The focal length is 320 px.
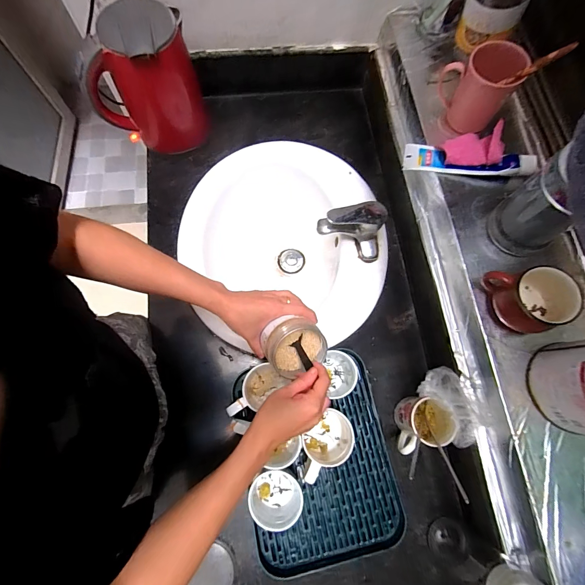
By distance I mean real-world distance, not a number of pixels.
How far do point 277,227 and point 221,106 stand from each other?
0.326m

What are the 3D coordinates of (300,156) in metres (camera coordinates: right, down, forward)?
(0.018, -0.313, 0.739)

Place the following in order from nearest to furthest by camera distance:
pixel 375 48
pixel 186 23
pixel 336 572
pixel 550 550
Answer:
pixel 550 550 → pixel 336 572 → pixel 186 23 → pixel 375 48

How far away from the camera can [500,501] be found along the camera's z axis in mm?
500

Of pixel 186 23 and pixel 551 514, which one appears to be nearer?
pixel 551 514

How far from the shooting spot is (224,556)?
52.4 cm

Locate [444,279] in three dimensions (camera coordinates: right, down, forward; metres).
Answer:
(0.272, -0.024, 0.580)

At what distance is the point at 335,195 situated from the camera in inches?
29.72

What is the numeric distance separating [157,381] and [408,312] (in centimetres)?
48.5

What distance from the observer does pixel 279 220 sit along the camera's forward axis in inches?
31.01

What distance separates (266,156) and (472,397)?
626 millimetres

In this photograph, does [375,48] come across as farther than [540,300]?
Yes

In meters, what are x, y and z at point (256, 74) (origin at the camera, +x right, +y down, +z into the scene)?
(-0.084, -0.499, 0.735)

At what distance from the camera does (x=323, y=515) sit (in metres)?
0.546

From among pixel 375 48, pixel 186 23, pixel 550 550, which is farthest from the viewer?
pixel 375 48

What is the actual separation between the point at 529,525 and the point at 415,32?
0.874m

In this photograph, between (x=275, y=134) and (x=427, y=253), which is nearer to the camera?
(x=427, y=253)

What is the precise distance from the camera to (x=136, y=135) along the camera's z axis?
0.681 meters

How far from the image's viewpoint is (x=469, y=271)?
0.517 m

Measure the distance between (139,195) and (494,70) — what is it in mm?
1389

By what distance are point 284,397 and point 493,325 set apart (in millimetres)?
342

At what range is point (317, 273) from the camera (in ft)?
2.647

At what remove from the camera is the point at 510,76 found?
494 millimetres
